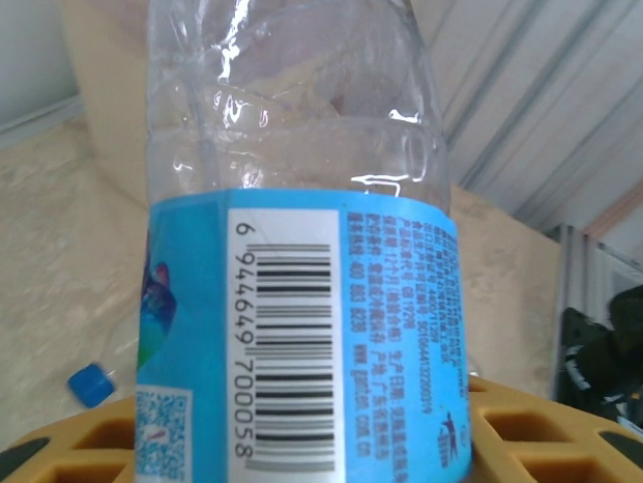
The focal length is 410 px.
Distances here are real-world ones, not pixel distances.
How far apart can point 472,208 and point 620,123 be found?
0.791 feet

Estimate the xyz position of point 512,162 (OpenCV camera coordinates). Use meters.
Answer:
(0.333, -0.139, 0.709)

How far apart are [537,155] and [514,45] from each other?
18.6 centimetres

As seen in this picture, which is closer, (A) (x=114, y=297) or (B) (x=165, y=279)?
(B) (x=165, y=279)

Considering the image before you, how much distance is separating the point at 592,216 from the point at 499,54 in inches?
12.70

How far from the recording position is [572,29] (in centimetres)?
56.7

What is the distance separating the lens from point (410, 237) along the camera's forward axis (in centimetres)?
5.9

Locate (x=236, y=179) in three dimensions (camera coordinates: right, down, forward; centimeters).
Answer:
(-1.6, -1.1, 7.4)

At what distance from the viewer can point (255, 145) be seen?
7.9 cm

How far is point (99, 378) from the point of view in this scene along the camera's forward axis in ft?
1.007

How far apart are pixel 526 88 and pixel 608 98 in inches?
4.38

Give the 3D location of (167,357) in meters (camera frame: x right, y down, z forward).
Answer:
(-0.021, 0.016, 0.056)

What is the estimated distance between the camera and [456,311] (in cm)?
6.5

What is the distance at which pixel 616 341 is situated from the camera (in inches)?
17.03

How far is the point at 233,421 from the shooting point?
0.051 metres

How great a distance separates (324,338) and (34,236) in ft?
1.534

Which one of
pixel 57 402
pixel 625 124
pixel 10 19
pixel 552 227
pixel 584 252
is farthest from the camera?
pixel 552 227

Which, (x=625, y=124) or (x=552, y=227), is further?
(x=552, y=227)

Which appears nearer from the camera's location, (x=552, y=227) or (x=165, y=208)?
(x=165, y=208)

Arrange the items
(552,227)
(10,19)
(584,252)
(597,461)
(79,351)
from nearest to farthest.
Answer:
(597,461), (79,351), (10,19), (584,252), (552,227)

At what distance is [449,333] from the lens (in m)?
0.062

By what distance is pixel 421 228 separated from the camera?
0.199 ft
